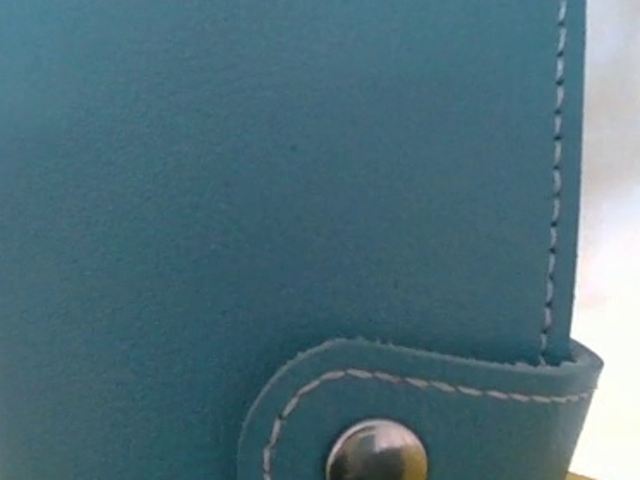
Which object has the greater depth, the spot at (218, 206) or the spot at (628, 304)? The spot at (628, 304)
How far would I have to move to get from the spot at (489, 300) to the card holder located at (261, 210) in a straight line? 0.024 metres
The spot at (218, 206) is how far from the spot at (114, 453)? 0.026 metres
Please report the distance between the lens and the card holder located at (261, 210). 0.061 metres
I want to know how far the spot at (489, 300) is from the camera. 0.065 metres
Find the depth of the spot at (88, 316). 0.061 metres
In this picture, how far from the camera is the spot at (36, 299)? 0.062 metres
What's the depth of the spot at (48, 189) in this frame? 0.060 metres
